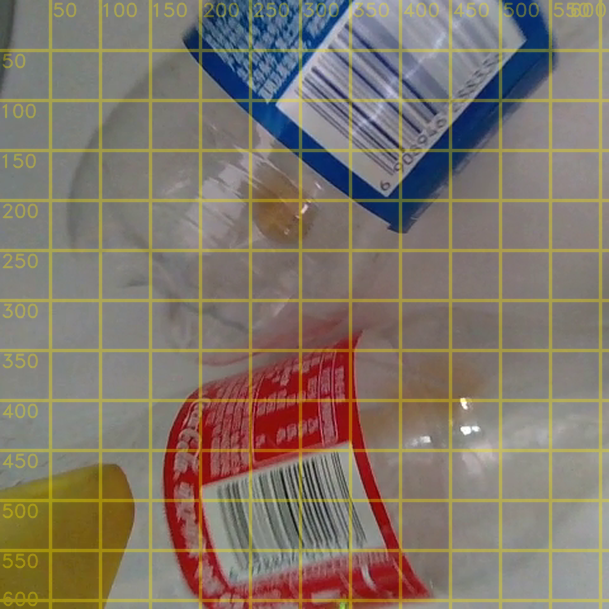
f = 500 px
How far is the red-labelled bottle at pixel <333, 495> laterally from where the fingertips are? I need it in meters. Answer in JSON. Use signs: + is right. {"right_m": -0.009}
